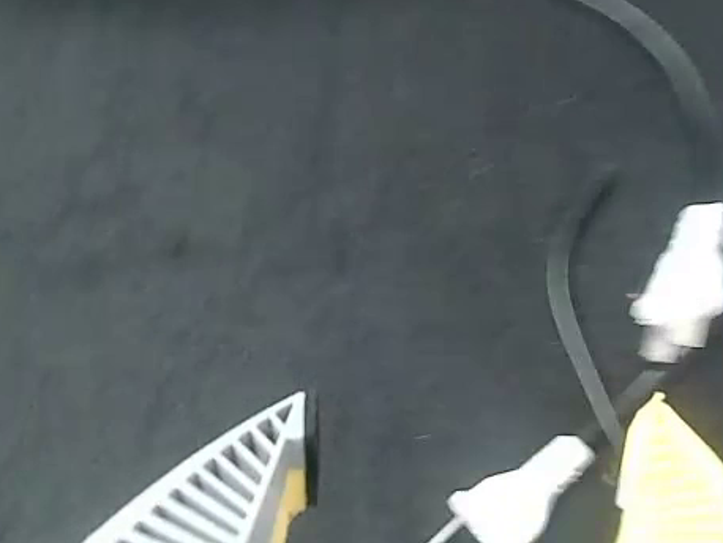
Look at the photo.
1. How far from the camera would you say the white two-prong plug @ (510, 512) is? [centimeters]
Depth: 19.6 cm.
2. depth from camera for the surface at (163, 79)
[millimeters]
Its depth is about 311 mm.
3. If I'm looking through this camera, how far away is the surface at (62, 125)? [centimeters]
Approximately 31.1 cm.
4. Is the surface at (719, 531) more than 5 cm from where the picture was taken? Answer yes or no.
yes
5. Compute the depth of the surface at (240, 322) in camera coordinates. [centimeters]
Close to 25.2 cm.
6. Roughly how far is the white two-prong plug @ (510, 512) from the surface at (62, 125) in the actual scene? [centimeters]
Straight line: 24.3 cm.
